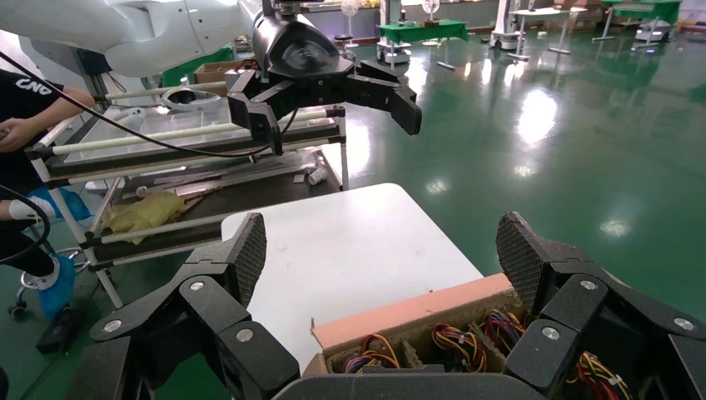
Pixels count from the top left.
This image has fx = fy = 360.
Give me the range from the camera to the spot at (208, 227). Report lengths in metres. About 1.513 m from the camera.
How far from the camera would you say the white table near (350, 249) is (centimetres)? Roughly 94.9 cm from the viewpoint.
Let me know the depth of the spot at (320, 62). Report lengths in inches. Approximately 12.8 in.
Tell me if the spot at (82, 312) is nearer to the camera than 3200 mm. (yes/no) Yes.
